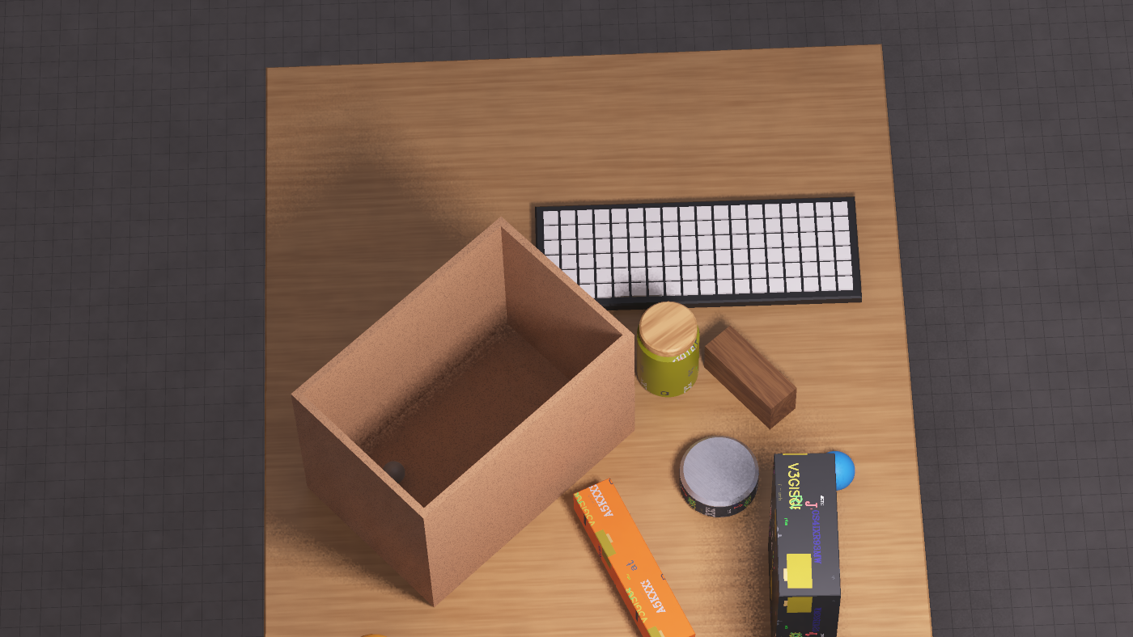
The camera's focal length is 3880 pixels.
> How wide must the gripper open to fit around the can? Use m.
0.08 m.
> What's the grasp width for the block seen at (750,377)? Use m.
0.05 m.
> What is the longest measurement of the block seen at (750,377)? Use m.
0.11 m.
